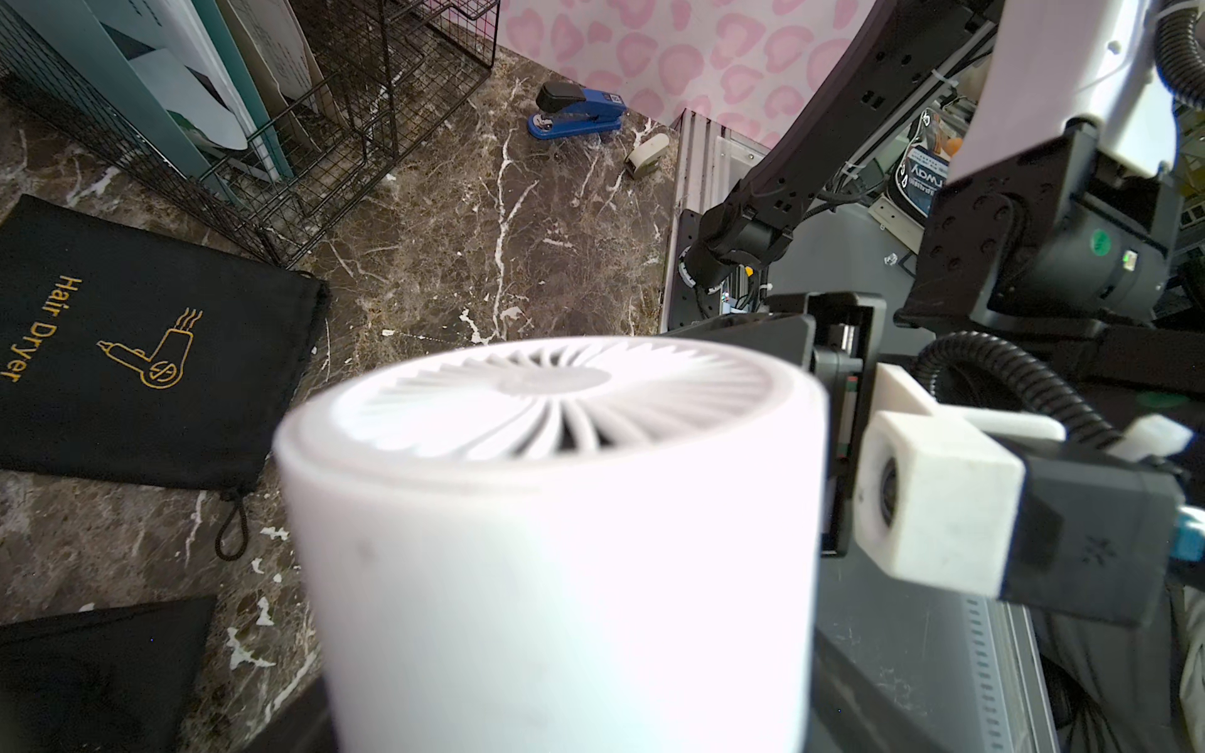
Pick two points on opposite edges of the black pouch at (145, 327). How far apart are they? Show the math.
Physical span ≈ 20.4 cm
Opposite edges: (102, 479), (171, 239)
Span in the image = √((171 − 102)² + (479 − 239)²) = 250 px
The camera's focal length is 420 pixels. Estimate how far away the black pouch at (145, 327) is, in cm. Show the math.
Distance = focal length × physical span ÷ span in the image = 420 × 20.4 ÷ 250 = 34.3 cm
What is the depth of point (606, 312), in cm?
53.0
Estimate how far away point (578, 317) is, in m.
0.514
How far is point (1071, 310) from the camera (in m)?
0.170
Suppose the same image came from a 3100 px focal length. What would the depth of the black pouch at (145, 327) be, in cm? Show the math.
Distance = focal length × physical span ÷ span in the image = 3100 × 20.4 ÷ 250 = 253.0 cm
